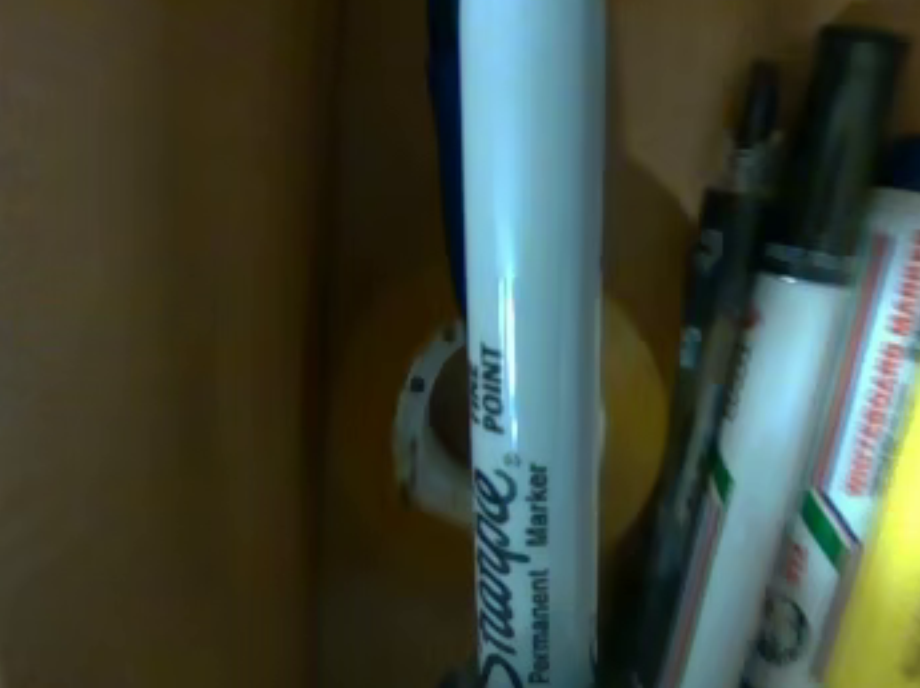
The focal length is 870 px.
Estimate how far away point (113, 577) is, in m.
0.08
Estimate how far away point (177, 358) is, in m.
0.09
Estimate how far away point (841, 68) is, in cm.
13.3
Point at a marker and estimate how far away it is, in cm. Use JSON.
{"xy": [804, 286], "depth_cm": 13.8}
